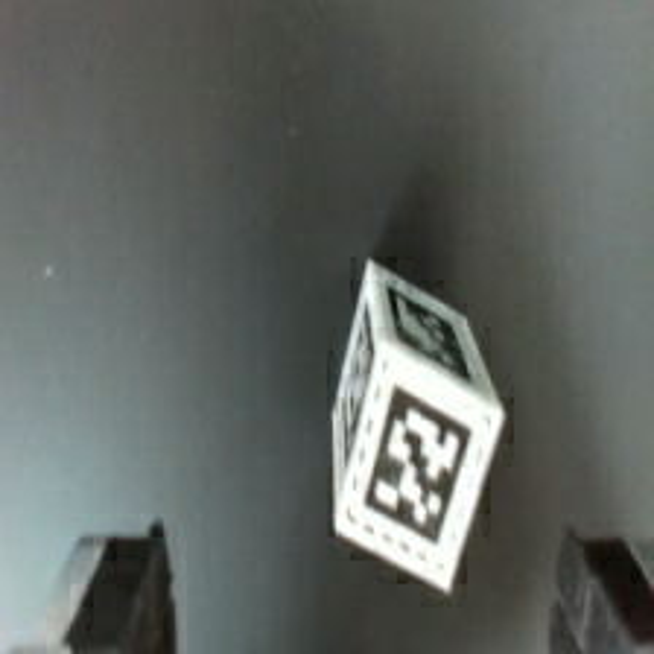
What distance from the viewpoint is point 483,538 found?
0.498 feet

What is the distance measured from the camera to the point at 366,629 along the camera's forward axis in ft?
0.52

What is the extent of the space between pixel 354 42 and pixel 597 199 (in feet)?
0.23

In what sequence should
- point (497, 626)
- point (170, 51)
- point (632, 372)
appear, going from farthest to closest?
1. point (497, 626)
2. point (632, 372)
3. point (170, 51)

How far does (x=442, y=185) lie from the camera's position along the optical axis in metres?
0.12

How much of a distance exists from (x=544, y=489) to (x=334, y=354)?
7.3 cm

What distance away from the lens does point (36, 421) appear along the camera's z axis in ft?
0.46

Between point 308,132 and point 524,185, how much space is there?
0.194ft

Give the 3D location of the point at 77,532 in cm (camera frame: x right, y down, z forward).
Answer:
(-8.1, 3.8, 14.8)

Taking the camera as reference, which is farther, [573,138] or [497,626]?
[497,626]

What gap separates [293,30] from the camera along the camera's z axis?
0.380ft

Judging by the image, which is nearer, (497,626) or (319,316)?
(319,316)

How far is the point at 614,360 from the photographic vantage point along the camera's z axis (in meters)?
0.14

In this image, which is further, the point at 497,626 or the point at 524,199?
the point at 497,626

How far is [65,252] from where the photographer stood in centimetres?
12.7

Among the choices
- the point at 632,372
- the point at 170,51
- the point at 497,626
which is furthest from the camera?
the point at 497,626

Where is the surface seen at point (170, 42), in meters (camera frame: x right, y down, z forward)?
(-0.040, -0.039, 0.116)

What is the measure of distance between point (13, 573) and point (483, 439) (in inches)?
5.90

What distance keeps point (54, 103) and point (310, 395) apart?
8.1cm

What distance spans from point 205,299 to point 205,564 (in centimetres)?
5.3

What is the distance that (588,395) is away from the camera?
14.1cm

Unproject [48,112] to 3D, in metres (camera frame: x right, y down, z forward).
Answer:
(-0.073, -0.030, 0.119)

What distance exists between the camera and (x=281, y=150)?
122 mm
